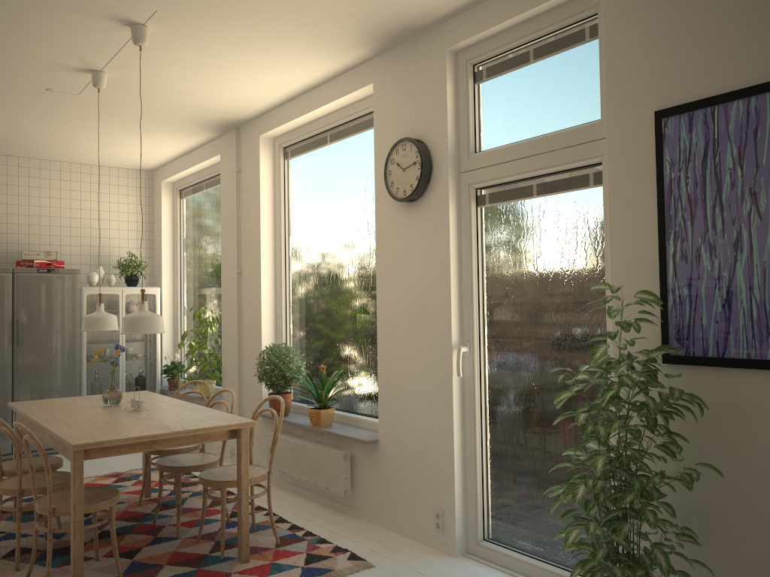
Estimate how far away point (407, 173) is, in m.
3.815
